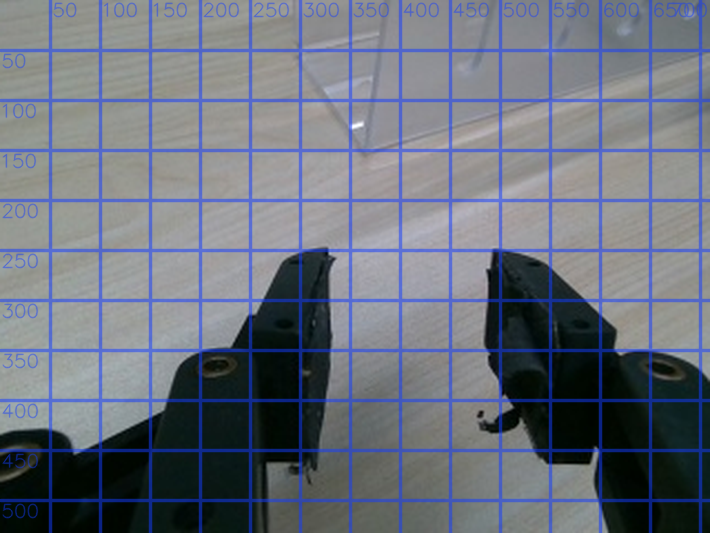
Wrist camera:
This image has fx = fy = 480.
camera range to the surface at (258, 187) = 173 millimeters
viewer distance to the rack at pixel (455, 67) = 166 millimeters
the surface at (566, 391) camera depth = 73 millimeters
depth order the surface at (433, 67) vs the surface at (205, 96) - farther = The surface at (205, 96)
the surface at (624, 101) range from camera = 219 millimeters
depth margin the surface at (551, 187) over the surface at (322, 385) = 94 millimeters
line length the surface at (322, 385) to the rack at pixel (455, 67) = 125 millimeters
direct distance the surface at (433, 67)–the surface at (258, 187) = 73 millimeters
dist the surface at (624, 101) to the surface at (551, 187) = 75 millimeters
